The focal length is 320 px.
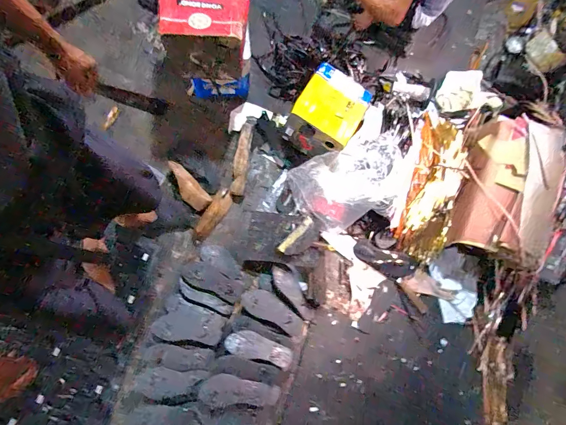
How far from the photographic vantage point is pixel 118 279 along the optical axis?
3.905 ft

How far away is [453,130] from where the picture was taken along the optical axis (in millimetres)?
1379

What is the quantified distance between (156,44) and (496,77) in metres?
1.561

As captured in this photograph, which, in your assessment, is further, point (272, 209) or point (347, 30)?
point (347, 30)

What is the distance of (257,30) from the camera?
56.70 inches

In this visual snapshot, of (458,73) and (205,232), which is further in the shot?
(458,73)

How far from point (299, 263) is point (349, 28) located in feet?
3.759

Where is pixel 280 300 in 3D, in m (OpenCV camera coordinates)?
(-0.010, 0.328, 1.194)

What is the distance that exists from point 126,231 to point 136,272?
0.161 metres

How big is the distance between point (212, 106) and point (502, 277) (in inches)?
54.74

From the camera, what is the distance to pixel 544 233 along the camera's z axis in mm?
1203

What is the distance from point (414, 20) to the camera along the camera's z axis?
1.395 m

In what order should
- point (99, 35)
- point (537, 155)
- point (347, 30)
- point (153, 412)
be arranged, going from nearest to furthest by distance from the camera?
point (153, 412) < point (537, 155) < point (99, 35) < point (347, 30)

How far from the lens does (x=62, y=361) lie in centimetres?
112.1

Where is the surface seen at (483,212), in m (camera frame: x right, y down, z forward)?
(0.743, -0.001, 1.184)

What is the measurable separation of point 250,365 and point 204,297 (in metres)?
0.294

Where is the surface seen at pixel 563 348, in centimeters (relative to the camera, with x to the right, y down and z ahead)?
(104.0, 50.2, 118.1)

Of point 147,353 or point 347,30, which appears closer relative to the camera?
point 147,353

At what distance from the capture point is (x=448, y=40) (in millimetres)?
1554

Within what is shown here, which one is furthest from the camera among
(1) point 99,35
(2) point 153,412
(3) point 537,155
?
(1) point 99,35

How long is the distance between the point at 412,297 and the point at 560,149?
783mm

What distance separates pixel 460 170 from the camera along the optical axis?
127.3cm

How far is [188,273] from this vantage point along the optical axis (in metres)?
1.215
